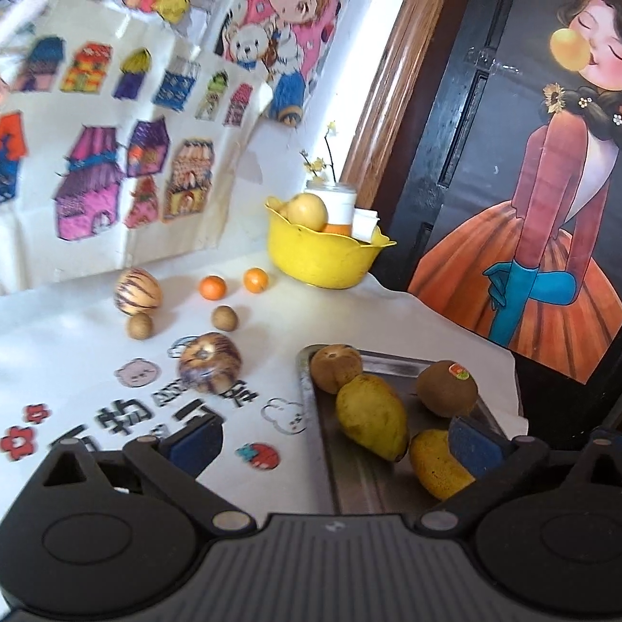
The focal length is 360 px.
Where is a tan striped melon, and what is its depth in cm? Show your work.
Position in the image: (211, 364)
Opposite edges: (199, 392), (222, 334)
Size in pixels = sqrt((222 - 199)^2 + (392 - 334)^2) = 62 px
Physical size: about 4.8 cm
Depth = focal length * physical size / size in pixels = 360 * 4.8 / 62 = 27.9 cm
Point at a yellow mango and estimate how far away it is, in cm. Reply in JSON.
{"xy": [371, 415], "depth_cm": 26.2}
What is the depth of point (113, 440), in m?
0.201
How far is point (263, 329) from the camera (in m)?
0.398
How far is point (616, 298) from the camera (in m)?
0.720
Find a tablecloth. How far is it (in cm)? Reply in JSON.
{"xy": [92, 354], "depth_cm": 26.0}
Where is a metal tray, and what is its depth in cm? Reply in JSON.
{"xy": [320, 430], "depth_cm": 26.7}
